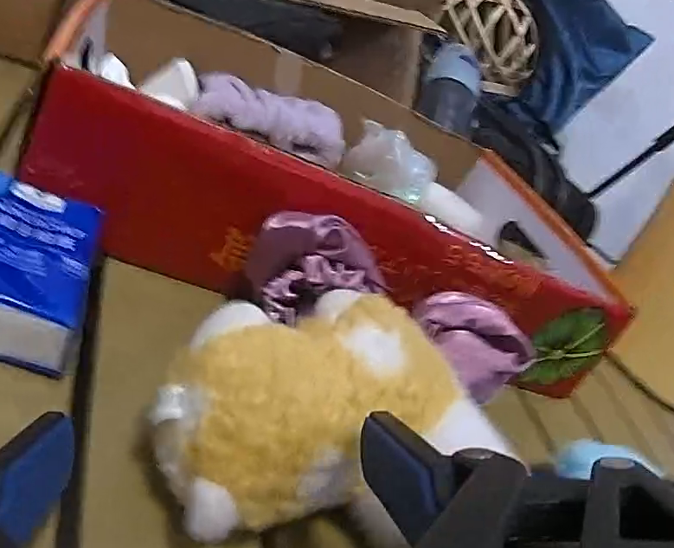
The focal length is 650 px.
How much deeper does the surface at (284, 121) sit in the image than the surface at (50, 265)? Give it in centimetres. -> 22.8 centimetres
How much deeper does the surface at (660, 105) sit in the image than the surface at (270, 252)? Give it in centimetres. -> 103.5 centimetres
How much deeper does the surface at (229, 122) sit in the image than the surface at (321, 532)? Give it in centimetres. -> 21.4 centimetres
From where this photo was taken, how far away is the surface at (407, 325)? Give it in centimetres. -> 19.5 centimetres
Estimate the real-world distance between the surface at (50, 265) and the surface at (660, 105). Give it in centimetres. -> 141.4 centimetres
